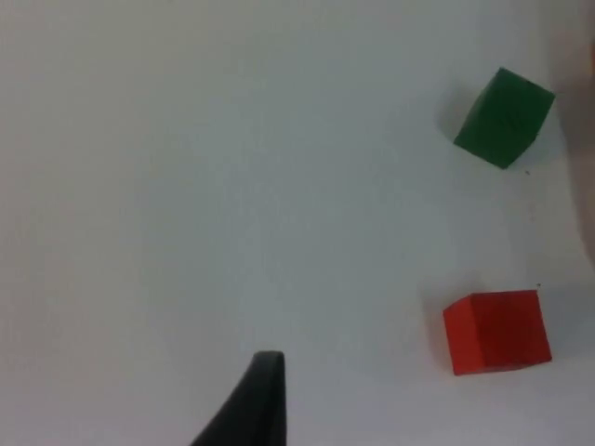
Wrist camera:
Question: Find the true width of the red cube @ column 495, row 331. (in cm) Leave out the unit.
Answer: 6.8

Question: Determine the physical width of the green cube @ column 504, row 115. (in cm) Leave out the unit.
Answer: 5.5

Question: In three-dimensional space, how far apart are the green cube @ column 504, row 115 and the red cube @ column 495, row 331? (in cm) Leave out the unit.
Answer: 17.0

